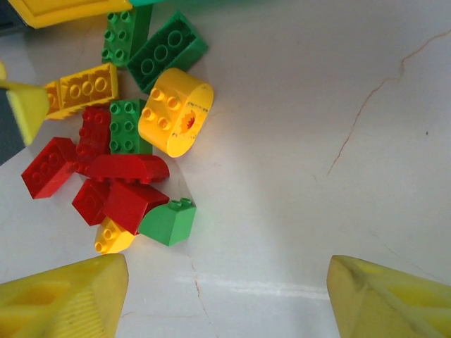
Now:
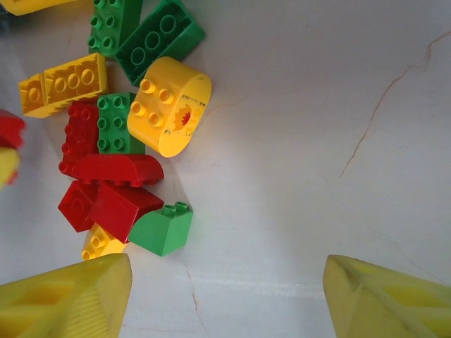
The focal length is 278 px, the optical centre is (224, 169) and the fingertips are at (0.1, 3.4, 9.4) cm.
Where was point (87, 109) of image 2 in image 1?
[99, 113]
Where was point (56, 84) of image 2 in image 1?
[71, 91]
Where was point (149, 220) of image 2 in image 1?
[157, 213]
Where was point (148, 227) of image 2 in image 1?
[156, 220]
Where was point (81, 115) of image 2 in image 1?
[94, 119]
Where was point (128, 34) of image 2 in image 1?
[139, 46]
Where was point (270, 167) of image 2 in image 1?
[265, 166]
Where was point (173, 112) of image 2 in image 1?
[179, 117]
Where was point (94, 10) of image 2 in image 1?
[107, 24]
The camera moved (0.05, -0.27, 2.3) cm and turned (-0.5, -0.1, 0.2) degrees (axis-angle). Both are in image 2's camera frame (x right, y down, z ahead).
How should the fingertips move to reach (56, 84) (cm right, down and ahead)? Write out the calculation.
Same point in image 1: (71, 91)
Lens distortion: small
Without the rotation = (71, 91) rotated by (0.5, 0.1, -0.2) degrees = (71, 89)
Disparity in x = 71 - 56 = 15 px
Pixels from centre = 71 - 224 = -153 px
Depth = (focal length * move right - pixels from centre * move ahead) / disparity = (278 * 0.05 - (-153) * 2.3) / 15 = (13.9 - (-351.9)) / 15 = 365.8 / 15 = 24.4 cm
Right of the camera: about -15.0 cm
Down from the camera: about -7.5 cm
Offset = (right, down, depth) - fingertips = (-15.0, -7.5, 24.4) - (0.1, 3.4, 9.4) = (-15.1, -10.9, 15.0) cm
Between the fingers? no
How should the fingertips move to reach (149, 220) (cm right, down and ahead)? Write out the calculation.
Same point in image 1: (157, 213)
Lens distortion: small
Without the rotation = (157, 213) rotated by (0.5, 0.1, -0.2) degrees = (158, 211)
Disparity in x = 158 - 149 = 9 px, too small to triangulate
Estimated depth: about 19.2 cm
Right of the camera = (x - centre x) * depth / focal length = (149 - 224) * 19.2 / 278 = -5.2 cm
Down from the camera = (y - centre y) * depth / focal length = (220 - 169) * 19.2 / 278 = 3.5 cm
Offset = (right, down, depth) - fingertips = (-5.2, 3.5, 19.2) - (0.1, 3.4, 9.4) = (-5.3, 0.1, 9.8) cm
Between the fingers? no
